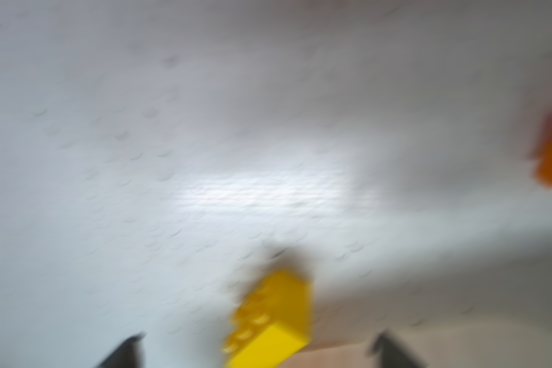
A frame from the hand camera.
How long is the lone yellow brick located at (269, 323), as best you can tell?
~2.3 in.

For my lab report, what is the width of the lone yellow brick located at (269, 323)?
~1.4 in.

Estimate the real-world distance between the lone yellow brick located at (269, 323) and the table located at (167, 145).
~3.5 in.

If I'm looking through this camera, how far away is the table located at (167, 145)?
~4.8 in.

